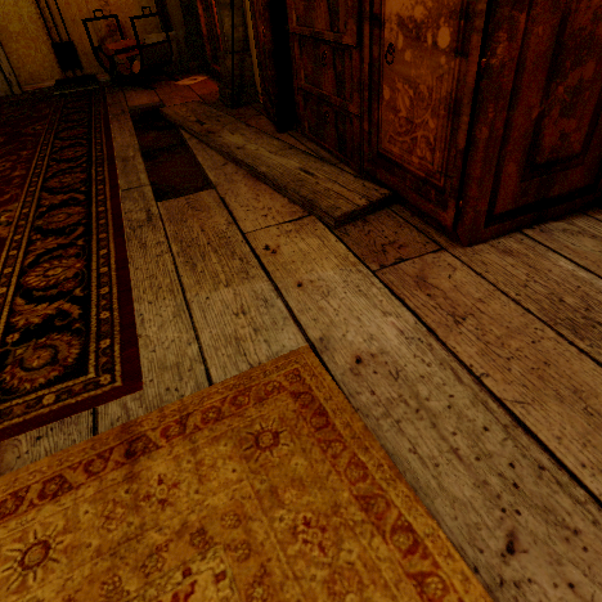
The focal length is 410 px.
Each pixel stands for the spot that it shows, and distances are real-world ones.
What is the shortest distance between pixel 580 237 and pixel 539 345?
50 centimetres

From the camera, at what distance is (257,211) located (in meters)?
1.45

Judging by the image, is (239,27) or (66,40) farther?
(66,40)

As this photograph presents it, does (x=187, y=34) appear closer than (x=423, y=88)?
No

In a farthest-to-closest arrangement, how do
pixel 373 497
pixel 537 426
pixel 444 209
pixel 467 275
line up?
pixel 444 209 → pixel 467 275 → pixel 537 426 → pixel 373 497

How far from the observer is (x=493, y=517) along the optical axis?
639 millimetres

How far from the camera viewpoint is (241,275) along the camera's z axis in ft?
3.81

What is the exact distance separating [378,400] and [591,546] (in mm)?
366

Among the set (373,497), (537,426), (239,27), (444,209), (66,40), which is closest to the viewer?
(373,497)

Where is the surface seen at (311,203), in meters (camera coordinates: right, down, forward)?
(0.04, -0.33, 1.37)

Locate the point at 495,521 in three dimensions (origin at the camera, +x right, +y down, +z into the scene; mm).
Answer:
(291, 325, 635)

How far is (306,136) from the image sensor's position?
2.01m

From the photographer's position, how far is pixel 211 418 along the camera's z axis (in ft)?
2.61

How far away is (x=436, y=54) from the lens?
102 centimetres

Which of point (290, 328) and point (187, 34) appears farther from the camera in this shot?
point (187, 34)

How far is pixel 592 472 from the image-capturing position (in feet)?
2.21

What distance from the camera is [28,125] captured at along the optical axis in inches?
101

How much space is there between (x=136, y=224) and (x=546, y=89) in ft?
4.25

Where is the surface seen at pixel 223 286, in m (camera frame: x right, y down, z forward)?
(-0.21, -0.04, 1.13)

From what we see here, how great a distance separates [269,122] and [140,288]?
4.86 ft

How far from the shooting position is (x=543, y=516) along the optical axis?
2.08ft

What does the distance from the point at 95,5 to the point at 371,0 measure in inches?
129

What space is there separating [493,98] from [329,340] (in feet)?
2.20
